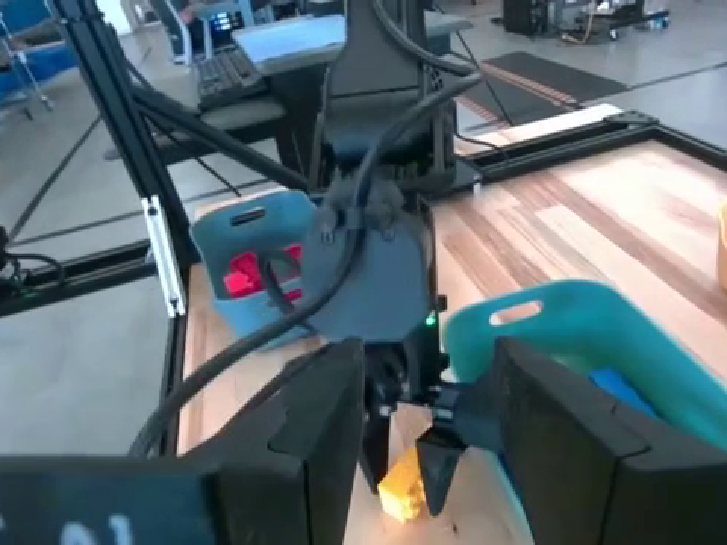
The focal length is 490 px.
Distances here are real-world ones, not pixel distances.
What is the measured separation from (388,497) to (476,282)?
27.6cm

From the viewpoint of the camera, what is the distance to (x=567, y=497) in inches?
2.73

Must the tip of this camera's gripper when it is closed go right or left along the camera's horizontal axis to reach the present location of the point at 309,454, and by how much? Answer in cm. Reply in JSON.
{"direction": "left", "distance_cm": 2.2}

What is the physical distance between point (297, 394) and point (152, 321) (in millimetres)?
2203

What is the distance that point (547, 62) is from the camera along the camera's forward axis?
4.07 meters

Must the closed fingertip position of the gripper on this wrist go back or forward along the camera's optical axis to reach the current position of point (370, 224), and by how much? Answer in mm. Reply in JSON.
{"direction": "forward", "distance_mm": 113}

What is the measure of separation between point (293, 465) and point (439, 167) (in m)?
0.24

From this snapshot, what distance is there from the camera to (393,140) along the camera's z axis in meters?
0.26

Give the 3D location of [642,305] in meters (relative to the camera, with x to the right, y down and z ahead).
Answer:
(0.274, 0.032, 0.465)

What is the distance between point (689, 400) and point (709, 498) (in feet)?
1.11

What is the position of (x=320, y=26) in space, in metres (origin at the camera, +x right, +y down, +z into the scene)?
(-0.103, -0.592, 1.180)

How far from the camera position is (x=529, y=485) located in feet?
0.27

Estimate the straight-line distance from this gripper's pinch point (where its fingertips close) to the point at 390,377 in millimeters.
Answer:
167

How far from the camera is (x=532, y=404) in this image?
8.0 cm

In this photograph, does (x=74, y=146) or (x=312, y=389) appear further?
(x=74, y=146)

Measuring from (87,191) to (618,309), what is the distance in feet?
12.06

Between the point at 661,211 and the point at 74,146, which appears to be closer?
the point at 661,211

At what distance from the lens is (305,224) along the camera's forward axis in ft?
2.08

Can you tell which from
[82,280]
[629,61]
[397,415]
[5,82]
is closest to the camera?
[397,415]

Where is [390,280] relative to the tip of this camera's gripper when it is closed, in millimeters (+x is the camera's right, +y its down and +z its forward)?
(-3, -15, 115)

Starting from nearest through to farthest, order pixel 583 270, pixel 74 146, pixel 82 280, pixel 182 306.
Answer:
pixel 583 270 → pixel 182 306 → pixel 82 280 → pixel 74 146

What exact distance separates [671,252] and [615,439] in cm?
55.7

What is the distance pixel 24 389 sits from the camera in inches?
73.78

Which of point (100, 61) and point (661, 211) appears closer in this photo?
point (100, 61)

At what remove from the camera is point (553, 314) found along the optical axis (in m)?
0.40

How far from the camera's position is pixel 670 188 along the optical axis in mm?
628

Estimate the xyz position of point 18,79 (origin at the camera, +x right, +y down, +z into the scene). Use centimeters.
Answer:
(-345.9, -193.9, 502.5)
